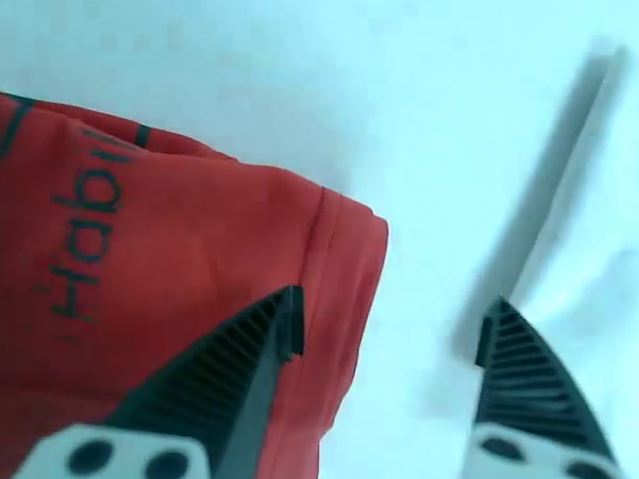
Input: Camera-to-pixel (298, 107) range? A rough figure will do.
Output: 0.17 metres
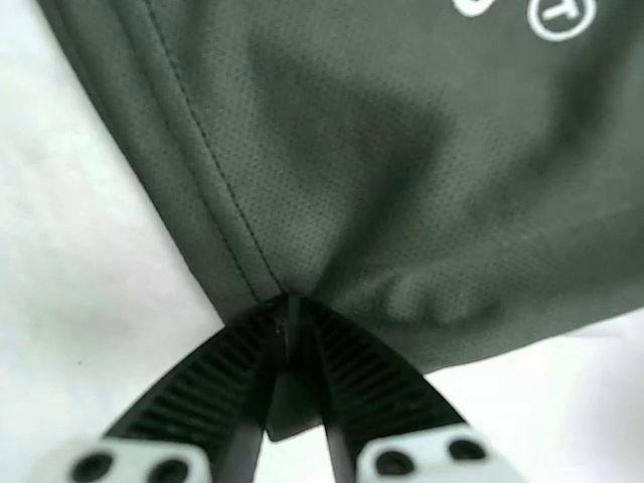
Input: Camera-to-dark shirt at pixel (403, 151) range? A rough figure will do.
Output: 0.11 metres
